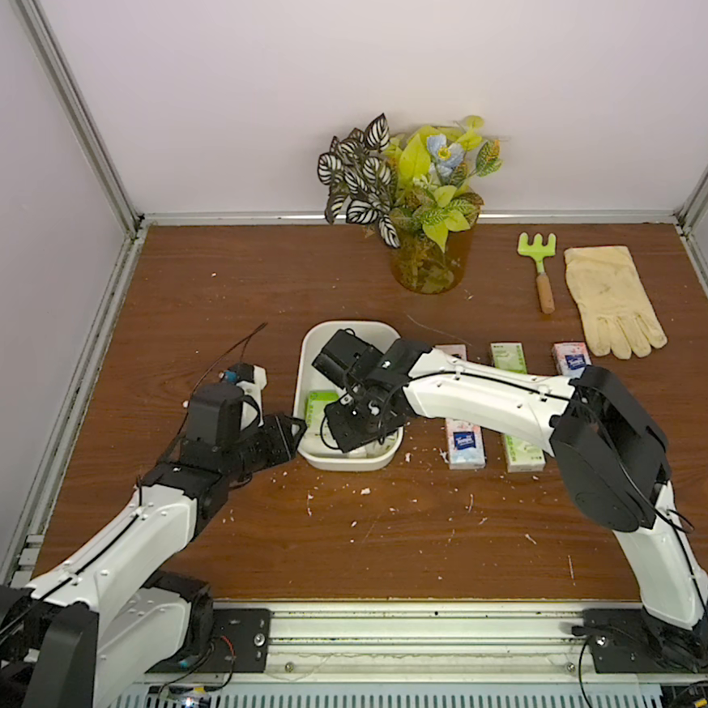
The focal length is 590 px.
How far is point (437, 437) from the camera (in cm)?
92.6
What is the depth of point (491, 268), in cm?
115.7
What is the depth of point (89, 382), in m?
1.024
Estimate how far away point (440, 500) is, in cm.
86.9
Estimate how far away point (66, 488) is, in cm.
89.9
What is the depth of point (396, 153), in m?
1.003
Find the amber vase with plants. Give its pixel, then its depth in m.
(417, 184), 0.983 m
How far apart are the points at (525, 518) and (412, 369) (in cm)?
36.7
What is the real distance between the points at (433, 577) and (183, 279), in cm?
69.7
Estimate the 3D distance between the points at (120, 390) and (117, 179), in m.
0.443
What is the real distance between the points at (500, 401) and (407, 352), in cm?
14.0
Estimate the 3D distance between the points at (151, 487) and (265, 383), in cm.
24.3
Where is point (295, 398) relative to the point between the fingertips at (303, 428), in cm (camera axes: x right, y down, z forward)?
-1.5, -4.1, 1.9
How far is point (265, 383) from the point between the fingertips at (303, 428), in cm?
10.1
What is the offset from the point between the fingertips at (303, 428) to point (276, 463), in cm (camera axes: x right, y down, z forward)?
-2.3, 2.1, -9.9
